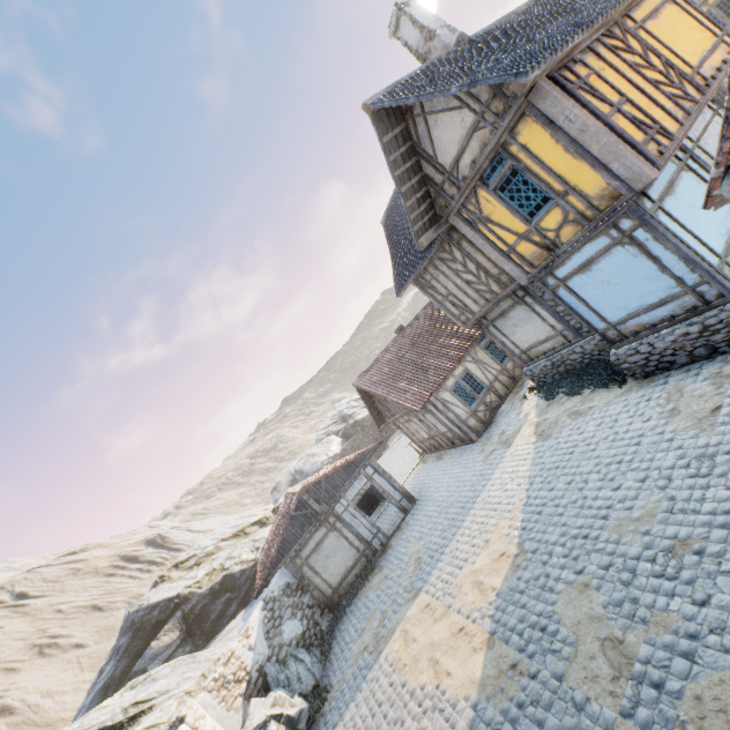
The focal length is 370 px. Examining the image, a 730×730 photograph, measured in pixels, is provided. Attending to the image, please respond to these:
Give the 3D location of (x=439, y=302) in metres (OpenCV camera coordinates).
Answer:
(3.07, -2.60, 15.23)

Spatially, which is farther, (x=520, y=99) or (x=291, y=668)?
(x=291, y=668)

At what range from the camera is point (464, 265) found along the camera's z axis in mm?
12980

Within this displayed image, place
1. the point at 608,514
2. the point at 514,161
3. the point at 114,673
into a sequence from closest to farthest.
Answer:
the point at 608,514, the point at 514,161, the point at 114,673

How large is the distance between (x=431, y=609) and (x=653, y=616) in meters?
6.07

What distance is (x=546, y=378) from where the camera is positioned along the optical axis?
48.7 feet

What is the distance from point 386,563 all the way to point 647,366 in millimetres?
11655

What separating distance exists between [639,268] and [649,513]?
530 centimetres

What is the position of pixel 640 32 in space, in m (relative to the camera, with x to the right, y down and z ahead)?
(6.77, -8.16, 9.05)

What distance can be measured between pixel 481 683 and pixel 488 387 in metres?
12.4

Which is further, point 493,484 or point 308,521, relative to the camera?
point 308,521

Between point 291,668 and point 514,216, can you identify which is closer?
point 514,216

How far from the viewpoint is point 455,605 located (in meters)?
9.47

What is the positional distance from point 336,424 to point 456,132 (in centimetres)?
4068

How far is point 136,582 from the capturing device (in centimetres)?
4484

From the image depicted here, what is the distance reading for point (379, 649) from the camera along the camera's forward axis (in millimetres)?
10831

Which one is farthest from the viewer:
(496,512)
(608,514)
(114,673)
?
(114,673)

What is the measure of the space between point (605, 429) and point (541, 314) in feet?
15.8

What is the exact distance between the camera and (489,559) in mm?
9748

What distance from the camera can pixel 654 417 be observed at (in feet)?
28.3

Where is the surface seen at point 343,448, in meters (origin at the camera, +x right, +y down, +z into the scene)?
(-2.13, 8.31, 36.80)

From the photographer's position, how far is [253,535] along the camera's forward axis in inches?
1119

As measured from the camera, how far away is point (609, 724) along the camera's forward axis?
4.99 meters
